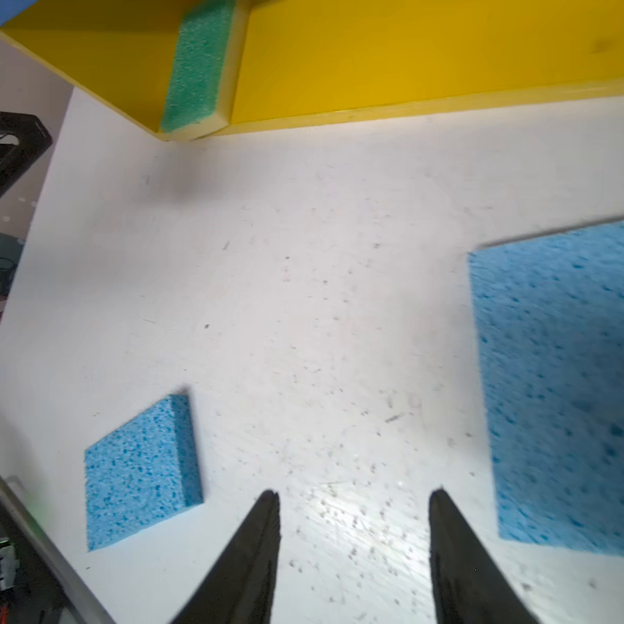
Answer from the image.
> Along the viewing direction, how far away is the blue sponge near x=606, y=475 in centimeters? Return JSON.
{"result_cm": 13.4}
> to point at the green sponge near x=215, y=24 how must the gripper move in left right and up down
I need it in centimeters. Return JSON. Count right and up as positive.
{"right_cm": -11.4, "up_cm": 15.4}
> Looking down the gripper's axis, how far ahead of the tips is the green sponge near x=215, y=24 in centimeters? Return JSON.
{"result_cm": 30.6}
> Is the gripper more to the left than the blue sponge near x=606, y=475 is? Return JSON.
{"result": true}
